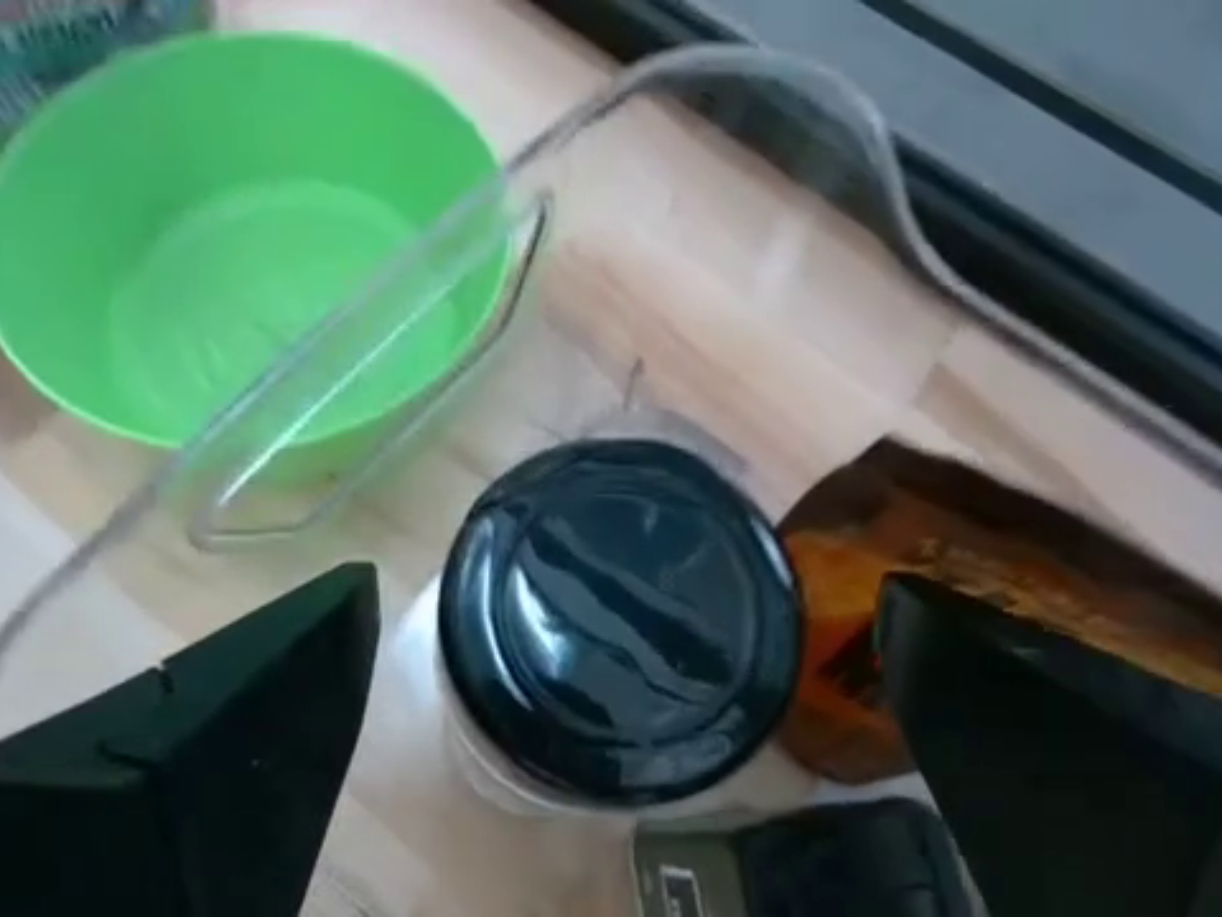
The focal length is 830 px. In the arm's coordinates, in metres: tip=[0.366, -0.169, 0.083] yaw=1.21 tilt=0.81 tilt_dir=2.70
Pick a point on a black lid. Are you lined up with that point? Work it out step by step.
Black lid: at (617, 612)
Going straight down, the gripper lands at: (635, 600)
Offset right in the picture ≈ -0.005 m
Offset up in the picture ≈ -0.004 m
Picture right, in the arm's axes = (cos(yaw), sin(yaw)) = (cos(1.21), sin(1.21)) = (0.353, 0.936)
Picture up, in the arm's axes = (-sin(yaw), cos(yaw)) = (-0.936, 0.353)
Move = offset right × picture right + offset up × picture up = -0.005 × (0.353, 0.936) + (-0.004) × (-0.936, 0.353) = (0.002, -0.006) m
Goal = tip + move = (0.366, -0.169) + (0.002, -0.006) = (0.368, -0.175) m
Distance to move = √(0.002² + (-0.006)²) = 0.006 m
Lined up (within 0.02 m)? 0.006 < 0.02, so yes
